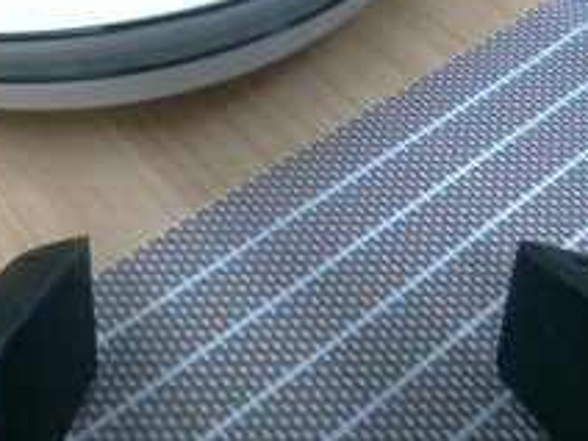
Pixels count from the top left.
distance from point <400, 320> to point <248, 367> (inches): 1.2
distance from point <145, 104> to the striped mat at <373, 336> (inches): 2.9
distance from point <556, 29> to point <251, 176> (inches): 3.6
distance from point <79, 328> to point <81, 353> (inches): 0.2
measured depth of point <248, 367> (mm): 106
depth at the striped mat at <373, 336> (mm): 111
